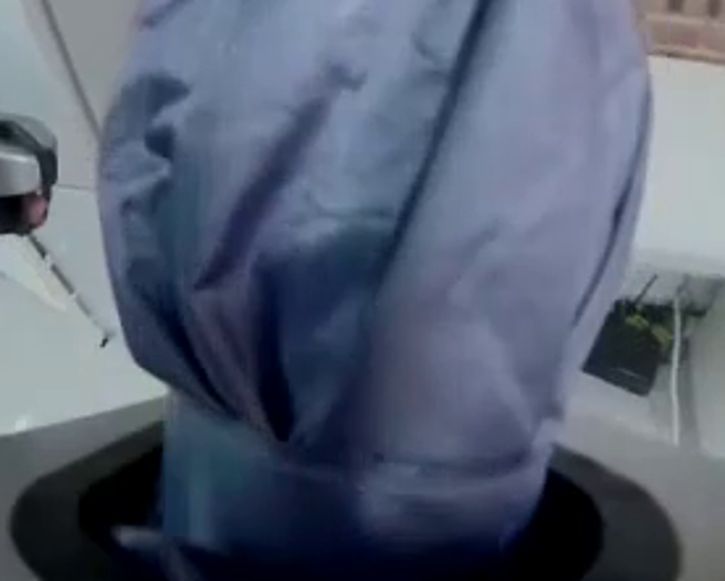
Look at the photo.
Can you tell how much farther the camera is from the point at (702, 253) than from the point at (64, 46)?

32 centimeters farther.

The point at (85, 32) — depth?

About 48 centimeters.

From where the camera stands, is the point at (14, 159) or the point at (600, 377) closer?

The point at (14, 159), I think.

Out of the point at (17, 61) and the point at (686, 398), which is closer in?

That would be the point at (17, 61).

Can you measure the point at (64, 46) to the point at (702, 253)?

It comes to 135 centimeters.

